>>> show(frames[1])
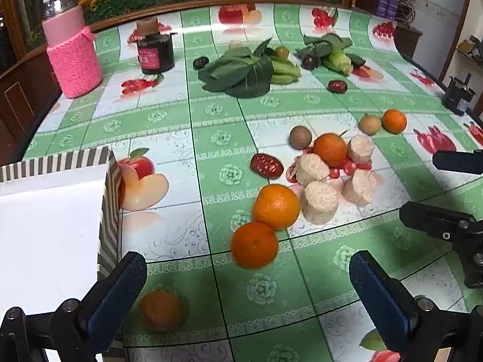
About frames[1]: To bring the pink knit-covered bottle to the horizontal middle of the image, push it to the right.
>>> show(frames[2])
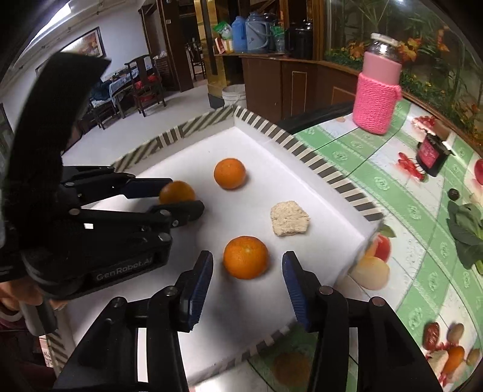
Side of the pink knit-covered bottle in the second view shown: right.
